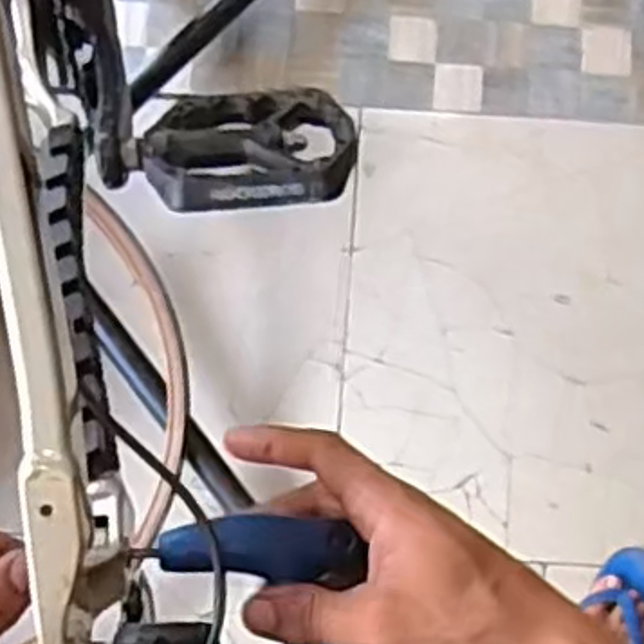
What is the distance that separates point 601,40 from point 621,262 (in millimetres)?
311

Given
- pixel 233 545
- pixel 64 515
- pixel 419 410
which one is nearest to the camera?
pixel 64 515

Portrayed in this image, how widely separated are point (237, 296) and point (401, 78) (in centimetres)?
36.7

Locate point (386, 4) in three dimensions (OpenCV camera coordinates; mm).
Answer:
(93, -435, 1504)

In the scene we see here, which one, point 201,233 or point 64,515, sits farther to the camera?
point 201,233

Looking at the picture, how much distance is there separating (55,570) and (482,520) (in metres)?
0.992

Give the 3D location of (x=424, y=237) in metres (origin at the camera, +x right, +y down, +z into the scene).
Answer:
(0.138, -0.111, 1.421)

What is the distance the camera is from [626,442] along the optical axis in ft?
4.377

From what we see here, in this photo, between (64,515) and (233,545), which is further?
(233,545)

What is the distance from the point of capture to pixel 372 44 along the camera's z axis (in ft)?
4.808

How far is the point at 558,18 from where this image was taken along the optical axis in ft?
4.828

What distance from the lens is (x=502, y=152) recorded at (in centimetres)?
141.7

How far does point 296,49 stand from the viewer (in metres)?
1.474

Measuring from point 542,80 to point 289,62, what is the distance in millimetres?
341

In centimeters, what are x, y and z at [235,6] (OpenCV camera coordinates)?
(-10.3, -38.9, 137.8)

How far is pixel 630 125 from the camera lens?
140.5 centimetres

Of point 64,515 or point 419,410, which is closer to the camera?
point 64,515

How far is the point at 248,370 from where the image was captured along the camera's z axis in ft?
4.481

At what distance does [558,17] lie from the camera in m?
1.471

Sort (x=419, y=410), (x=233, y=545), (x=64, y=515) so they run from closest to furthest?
1. (x=64, y=515)
2. (x=233, y=545)
3. (x=419, y=410)

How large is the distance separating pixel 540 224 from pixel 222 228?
415 mm

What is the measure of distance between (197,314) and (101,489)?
2.972 feet

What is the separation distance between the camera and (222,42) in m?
1.475
